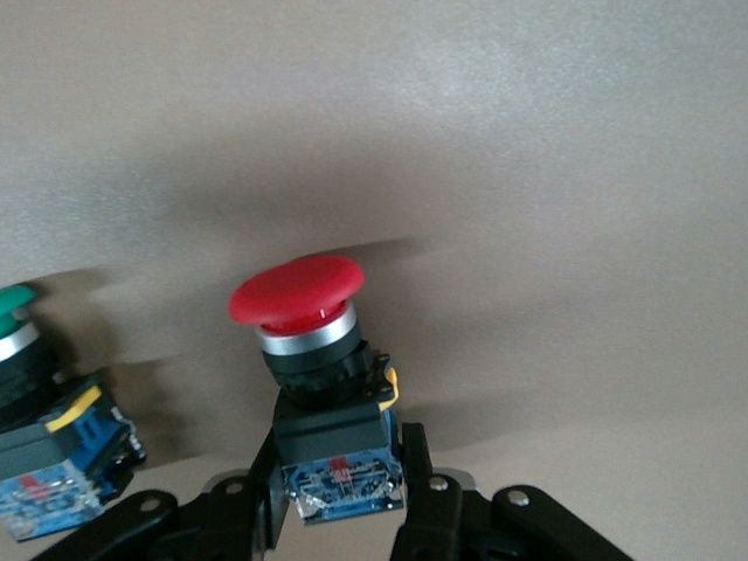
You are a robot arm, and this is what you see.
So how far away from us is the red button in this picture?
A: 124 millimeters
B: 239 millimeters
A

What is the longest dimension of the red button?
A: 38 millimeters
B: 18 millimeters
A

